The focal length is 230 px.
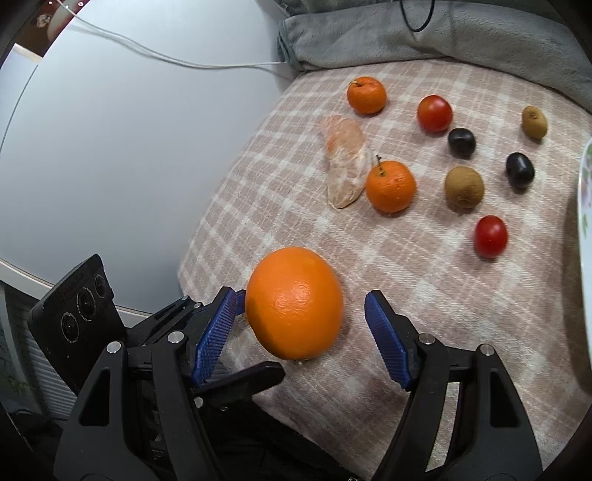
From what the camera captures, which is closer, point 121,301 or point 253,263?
point 253,263

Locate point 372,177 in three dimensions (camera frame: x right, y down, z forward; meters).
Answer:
(0.051, -0.038, 0.147)

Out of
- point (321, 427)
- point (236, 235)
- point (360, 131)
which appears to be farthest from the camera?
point (236, 235)

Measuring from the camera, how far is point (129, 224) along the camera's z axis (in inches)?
11.19

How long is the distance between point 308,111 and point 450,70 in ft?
0.616

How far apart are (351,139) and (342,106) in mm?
88

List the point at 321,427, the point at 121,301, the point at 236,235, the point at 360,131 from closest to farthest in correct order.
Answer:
the point at 321,427
the point at 360,131
the point at 236,235
the point at 121,301

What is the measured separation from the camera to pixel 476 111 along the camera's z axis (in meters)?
0.132

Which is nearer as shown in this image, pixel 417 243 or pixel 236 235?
pixel 417 243

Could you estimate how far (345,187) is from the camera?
0.175 metres

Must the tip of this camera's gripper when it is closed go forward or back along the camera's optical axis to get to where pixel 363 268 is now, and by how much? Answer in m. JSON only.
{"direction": "forward", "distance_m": 0.025}

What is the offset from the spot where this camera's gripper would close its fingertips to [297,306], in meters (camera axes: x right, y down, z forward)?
(-0.001, 0.003, -0.012)

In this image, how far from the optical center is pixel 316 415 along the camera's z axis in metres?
0.127

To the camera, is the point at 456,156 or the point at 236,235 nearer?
the point at 456,156

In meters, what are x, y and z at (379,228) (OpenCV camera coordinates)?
(0.059, -0.003, 0.158)

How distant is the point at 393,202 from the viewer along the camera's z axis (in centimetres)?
14.1

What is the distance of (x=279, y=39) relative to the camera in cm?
26.3

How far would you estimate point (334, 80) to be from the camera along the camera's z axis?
25.9cm

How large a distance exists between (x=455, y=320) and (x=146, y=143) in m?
0.390

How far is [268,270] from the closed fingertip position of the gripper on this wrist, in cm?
2.4

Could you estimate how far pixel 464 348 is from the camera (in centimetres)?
9.4

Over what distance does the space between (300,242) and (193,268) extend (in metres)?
0.186

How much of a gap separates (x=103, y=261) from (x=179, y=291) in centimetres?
16.2

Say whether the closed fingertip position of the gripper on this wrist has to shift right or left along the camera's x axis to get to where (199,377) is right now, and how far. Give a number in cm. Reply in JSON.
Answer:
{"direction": "left", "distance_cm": 3.5}

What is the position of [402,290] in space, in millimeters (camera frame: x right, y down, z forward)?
(67, 36, 132)

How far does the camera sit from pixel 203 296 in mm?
260

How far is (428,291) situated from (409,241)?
37 mm
